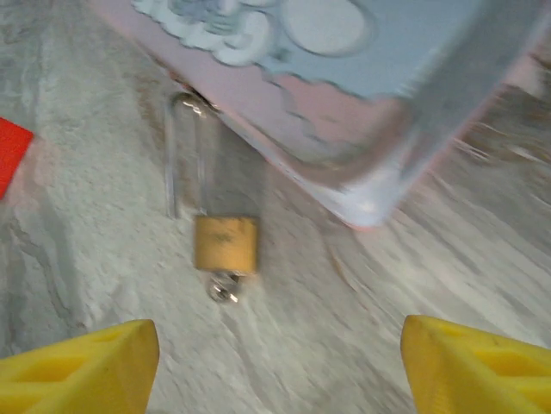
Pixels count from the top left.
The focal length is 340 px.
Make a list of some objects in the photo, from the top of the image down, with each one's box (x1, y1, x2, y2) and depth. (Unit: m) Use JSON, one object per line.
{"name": "brass padlock", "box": [165, 91, 258, 302], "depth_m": 0.151}
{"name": "red object", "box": [0, 117, 34, 199], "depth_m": 0.256}

